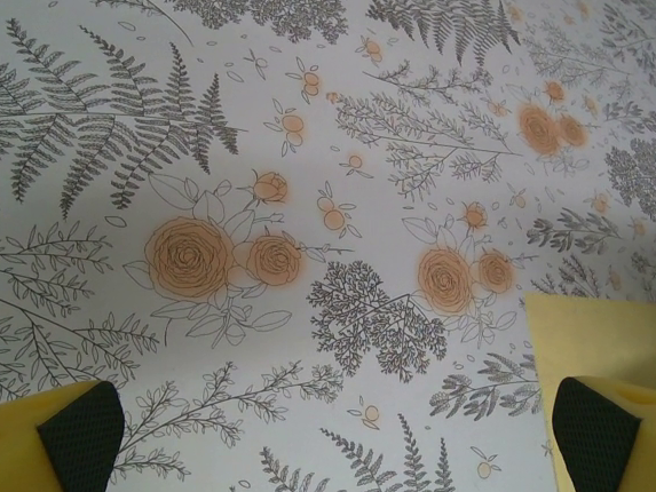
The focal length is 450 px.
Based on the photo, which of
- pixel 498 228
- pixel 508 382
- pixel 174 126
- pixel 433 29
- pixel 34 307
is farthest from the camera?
pixel 433 29

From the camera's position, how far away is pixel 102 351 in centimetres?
18.2

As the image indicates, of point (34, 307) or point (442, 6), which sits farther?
point (442, 6)

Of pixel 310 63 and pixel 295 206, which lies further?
pixel 310 63

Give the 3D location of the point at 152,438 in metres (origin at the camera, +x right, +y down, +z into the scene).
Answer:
(-0.071, 0.078, 0.180)

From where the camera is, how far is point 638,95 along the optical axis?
0.442 meters

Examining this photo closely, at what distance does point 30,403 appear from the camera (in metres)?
0.080

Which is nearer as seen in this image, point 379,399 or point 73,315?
point 73,315

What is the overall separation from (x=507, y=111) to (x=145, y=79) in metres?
0.263

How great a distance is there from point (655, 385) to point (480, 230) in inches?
6.86

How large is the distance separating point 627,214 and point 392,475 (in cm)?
30.0

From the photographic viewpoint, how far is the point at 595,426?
0.080m

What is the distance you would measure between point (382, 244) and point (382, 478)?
0.120m

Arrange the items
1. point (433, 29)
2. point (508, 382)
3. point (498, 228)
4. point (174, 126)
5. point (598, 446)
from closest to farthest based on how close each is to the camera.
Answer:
point (598, 446)
point (174, 126)
point (508, 382)
point (498, 228)
point (433, 29)

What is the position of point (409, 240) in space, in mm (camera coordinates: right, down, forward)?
(48, -3, 265)

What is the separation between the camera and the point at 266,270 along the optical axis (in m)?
0.222

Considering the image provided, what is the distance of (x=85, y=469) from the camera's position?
8.3cm

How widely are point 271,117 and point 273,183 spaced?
0.042m

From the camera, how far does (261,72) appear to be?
25.8 cm

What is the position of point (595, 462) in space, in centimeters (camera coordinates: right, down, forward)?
(4.9, 3.9, 8.1)

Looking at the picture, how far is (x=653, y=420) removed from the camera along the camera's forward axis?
70 millimetres

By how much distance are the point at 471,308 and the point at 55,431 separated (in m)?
0.235

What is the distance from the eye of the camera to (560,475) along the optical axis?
259 millimetres
